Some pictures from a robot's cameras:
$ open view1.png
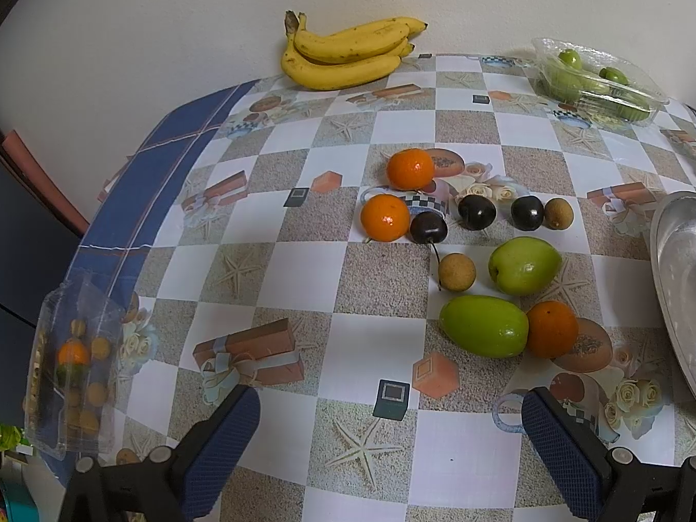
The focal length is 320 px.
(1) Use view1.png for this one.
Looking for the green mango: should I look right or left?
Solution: right
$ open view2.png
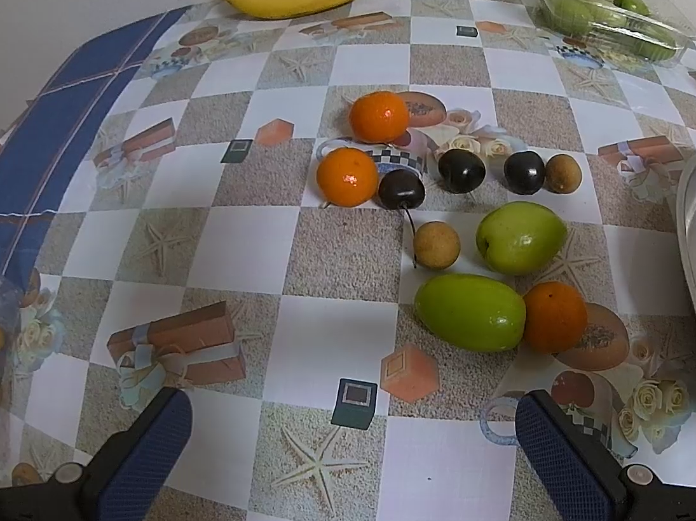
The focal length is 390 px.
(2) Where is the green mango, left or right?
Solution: right
